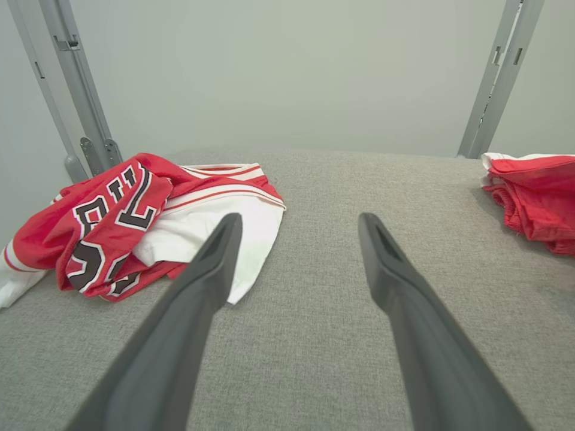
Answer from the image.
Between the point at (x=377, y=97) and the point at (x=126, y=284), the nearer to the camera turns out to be the point at (x=126, y=284).
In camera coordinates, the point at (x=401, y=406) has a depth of 0.173 m.
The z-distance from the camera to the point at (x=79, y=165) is 0.738 m.
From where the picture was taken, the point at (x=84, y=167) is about 0.763 m away.
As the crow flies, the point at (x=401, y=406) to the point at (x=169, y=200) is 0.241 m.
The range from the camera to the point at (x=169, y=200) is 0.274 m.
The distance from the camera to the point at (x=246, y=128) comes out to 0.774 m.
